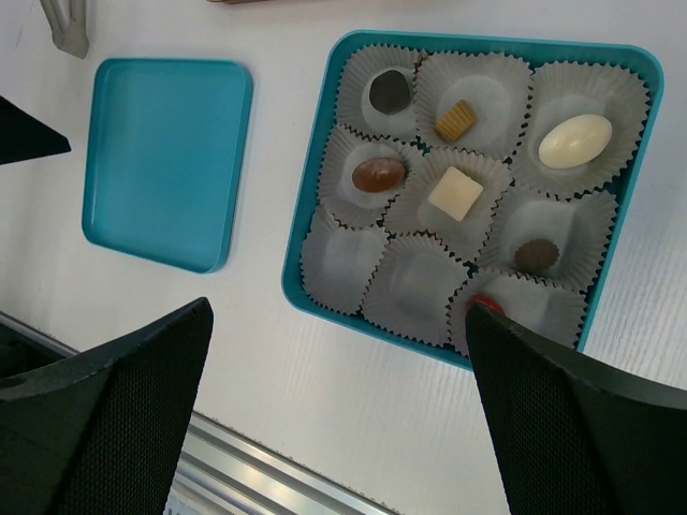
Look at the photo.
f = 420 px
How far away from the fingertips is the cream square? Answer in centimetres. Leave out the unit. 15.7
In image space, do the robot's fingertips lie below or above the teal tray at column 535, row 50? Below
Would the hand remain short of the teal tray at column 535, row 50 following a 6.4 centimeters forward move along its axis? Yep
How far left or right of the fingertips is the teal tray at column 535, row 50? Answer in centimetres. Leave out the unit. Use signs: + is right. 10.9
